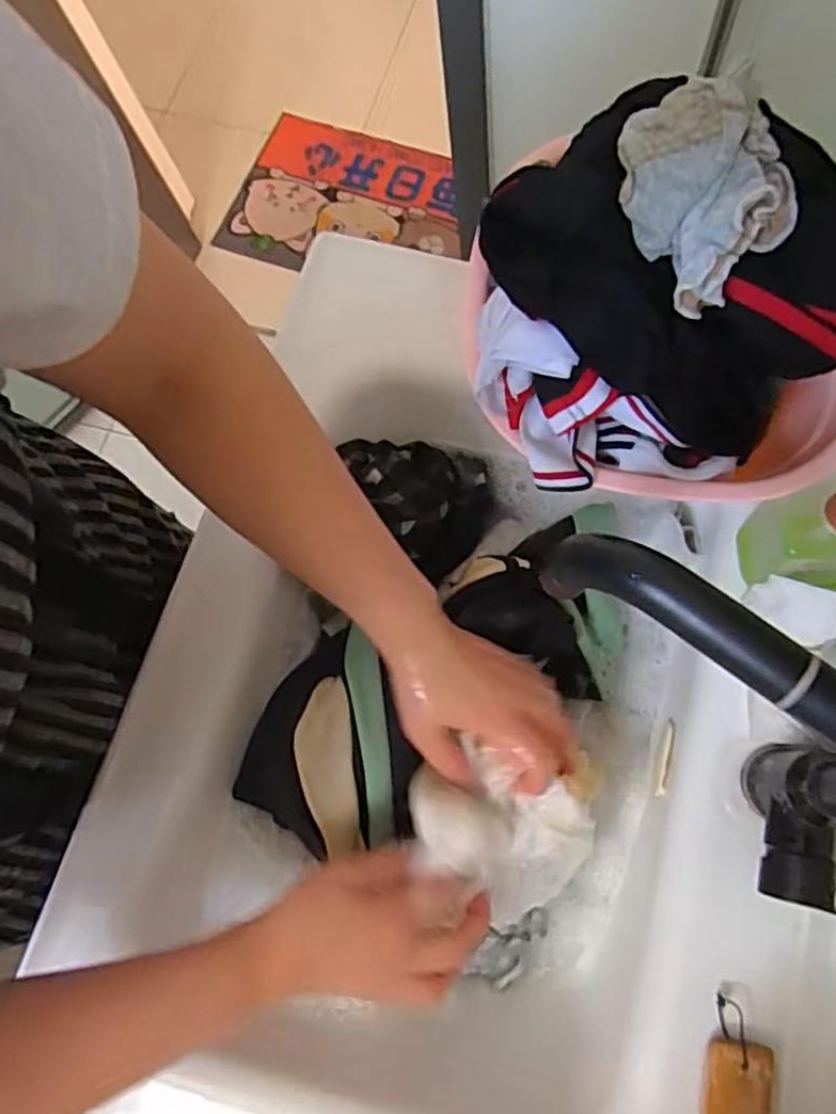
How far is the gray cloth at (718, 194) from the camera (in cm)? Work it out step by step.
Opposite edges: (642, 109), (723, 306)
True size ~ 10.1 cm
Size in pixels = sqrt((723 - 642)**2 + (306 - 109)**2) = 213 px
Focal length ~ 690 px
Depth = focal length * true size / size in pixels = 690 * 10.1 / 213 = 32.7 cm
